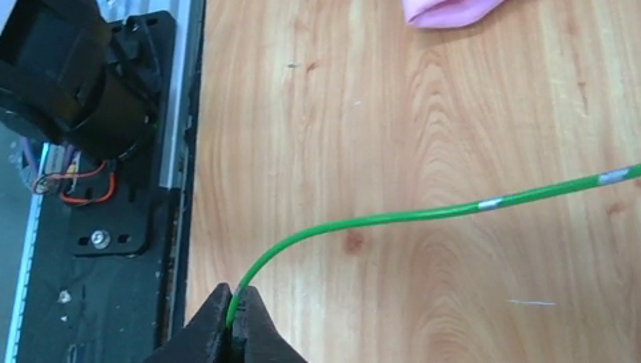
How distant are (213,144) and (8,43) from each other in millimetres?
155

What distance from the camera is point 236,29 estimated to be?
1.454ft

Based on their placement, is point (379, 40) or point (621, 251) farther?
point (379, 40)

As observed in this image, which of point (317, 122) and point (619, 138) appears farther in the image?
point (317, 122)

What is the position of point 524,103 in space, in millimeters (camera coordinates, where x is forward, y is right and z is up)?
(356, 119, 46)

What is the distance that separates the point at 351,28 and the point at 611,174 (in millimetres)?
191

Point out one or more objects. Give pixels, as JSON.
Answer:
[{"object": "green cable", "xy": [529, 194]}]

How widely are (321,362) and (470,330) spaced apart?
0.285 ft

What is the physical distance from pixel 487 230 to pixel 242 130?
0.588 ft

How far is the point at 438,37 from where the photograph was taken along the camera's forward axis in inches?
15.31

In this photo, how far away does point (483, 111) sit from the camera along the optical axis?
36.2cm

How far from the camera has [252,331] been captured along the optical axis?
106 millimetres

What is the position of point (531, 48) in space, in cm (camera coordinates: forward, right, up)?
(36.7, 12.6, 8.0)

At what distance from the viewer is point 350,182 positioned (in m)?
0.371

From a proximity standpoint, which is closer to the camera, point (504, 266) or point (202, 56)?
point (504, 266)

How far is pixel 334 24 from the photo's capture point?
1.369 feet

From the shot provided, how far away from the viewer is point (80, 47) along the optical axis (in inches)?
12.65

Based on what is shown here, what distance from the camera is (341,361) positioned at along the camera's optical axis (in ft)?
1.089
